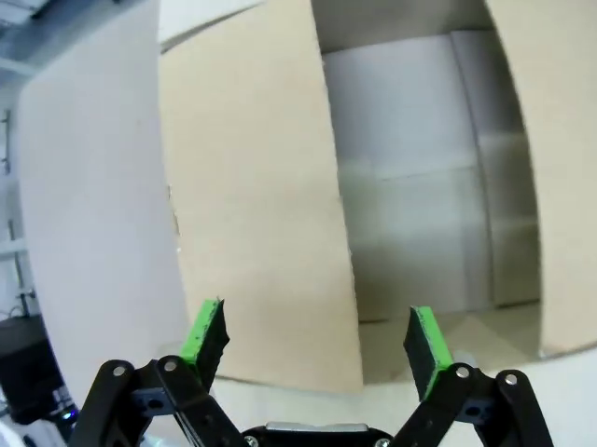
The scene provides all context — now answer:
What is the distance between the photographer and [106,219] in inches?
14.77

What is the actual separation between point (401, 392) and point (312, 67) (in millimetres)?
202

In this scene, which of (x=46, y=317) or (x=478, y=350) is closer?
(x=478, y=350)

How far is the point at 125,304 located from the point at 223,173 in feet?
0.907

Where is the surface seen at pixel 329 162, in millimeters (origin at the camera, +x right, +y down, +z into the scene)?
(17, -37, 186)

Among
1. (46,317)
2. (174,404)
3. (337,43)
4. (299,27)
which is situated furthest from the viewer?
(46,317)

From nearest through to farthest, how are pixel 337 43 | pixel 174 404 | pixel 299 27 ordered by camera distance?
pixel 174 404 < pixel 299 27 < pixel 337 43

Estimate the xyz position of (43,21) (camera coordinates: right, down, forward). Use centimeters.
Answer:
(-185.2, -149.7, 159.8)

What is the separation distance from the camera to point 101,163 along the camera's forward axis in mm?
370

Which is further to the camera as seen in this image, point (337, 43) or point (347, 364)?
point (337, 43)

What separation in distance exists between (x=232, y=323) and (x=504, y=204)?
23.0 centimetres

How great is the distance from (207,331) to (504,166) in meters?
0.253

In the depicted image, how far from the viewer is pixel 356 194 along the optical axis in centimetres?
28.2

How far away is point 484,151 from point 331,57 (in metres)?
0.154

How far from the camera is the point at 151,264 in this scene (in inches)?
14.16

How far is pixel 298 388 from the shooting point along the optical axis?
20.4cm

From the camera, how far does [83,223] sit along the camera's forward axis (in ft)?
1.280

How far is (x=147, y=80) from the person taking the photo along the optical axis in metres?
0.337

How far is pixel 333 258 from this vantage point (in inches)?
7.50

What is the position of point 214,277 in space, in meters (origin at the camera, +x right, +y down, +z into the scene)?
(-0.055, 0.032, 0.215)

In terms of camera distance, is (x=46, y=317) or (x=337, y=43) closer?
(x=337, y=43)

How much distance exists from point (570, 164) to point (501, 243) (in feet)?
0.376

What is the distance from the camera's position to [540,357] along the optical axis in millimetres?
163
